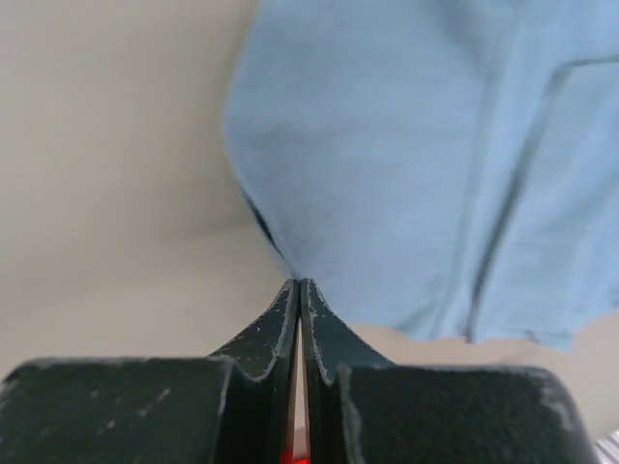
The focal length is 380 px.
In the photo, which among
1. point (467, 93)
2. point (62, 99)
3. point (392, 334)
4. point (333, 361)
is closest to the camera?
point (333, 361)

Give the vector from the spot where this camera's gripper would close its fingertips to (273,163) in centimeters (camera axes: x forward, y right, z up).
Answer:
(3.5, -1.4, 5.5)

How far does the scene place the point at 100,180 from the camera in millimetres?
161

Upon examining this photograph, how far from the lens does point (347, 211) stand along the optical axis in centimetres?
21.0

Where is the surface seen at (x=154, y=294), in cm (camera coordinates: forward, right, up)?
(19.4, -8.0, -3.0)

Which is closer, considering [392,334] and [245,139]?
[245,139]

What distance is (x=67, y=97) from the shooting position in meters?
0.14

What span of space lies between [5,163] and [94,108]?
40mm

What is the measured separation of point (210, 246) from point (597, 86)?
24.5 centimetres

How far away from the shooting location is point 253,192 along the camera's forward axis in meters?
0.19

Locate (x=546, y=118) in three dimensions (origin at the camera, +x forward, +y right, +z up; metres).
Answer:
(0.225, 0.143, 0.070)

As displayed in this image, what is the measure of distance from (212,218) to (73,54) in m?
0.09

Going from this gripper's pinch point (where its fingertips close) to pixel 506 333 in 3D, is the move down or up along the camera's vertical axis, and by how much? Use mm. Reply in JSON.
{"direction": "down", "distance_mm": 62}

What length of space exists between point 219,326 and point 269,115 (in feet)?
0.40

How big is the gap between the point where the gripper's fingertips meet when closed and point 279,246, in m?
0.06

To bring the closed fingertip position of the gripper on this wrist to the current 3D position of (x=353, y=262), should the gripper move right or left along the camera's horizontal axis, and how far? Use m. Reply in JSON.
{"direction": "right", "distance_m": 0.030}

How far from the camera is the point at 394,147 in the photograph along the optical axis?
0.20 metres

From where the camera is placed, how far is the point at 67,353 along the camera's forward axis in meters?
0.19

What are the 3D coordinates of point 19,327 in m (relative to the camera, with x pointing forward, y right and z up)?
(0.177, -0.137, -0.044)

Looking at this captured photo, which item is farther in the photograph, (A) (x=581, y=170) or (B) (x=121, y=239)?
(A) (x=581, y=170)

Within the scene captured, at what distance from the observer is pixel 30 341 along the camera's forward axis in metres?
0.18

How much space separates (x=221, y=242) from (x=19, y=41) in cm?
11.0

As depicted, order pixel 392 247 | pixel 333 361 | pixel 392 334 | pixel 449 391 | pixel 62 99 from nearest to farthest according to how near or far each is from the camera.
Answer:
pixel 449 391 → pixel 333 361 → pixel 62 99 → pixel 392 247 → pixel 392 334

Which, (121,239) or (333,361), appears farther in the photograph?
(121,239)

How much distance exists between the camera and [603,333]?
1.272ft

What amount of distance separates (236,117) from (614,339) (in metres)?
0.46

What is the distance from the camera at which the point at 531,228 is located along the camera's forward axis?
26.4cm
